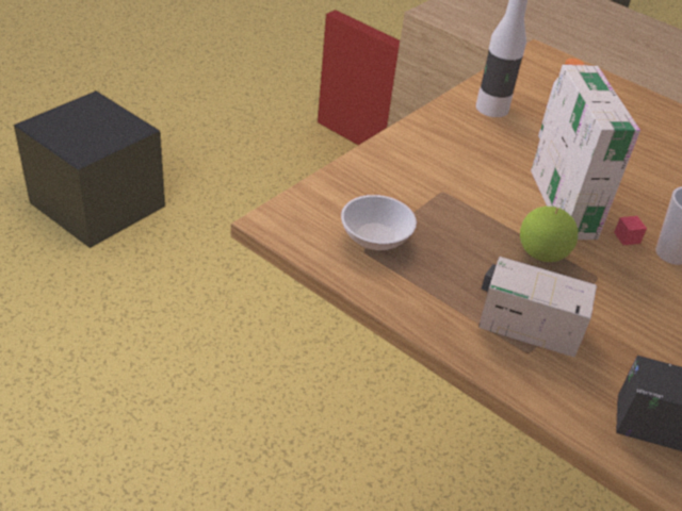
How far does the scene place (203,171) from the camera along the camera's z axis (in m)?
2.725

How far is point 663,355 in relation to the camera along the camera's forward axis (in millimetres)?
1069

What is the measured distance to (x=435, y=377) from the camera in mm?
2158

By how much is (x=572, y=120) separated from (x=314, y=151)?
5.713ft

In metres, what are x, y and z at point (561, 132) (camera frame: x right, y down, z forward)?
(0.330, -0.185, 1.230)

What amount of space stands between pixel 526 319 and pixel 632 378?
148 mm

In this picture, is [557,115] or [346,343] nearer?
[557,115]

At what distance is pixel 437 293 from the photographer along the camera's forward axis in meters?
1.117

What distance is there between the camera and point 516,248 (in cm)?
120.2

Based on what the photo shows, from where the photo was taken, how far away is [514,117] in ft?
4.836

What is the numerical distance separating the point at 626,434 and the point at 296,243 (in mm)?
503

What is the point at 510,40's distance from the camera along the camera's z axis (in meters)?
1.373

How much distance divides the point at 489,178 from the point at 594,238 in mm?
197

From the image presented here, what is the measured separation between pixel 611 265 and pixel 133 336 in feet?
4.488

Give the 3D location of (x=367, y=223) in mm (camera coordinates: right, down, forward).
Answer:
(38, -47, 1208)

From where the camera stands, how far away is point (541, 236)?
3.735 feet

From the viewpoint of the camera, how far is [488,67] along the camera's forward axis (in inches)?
55.97

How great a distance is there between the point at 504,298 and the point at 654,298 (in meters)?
0.265

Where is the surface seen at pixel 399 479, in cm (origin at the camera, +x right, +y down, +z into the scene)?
(13.5, 52.1, 191.9)
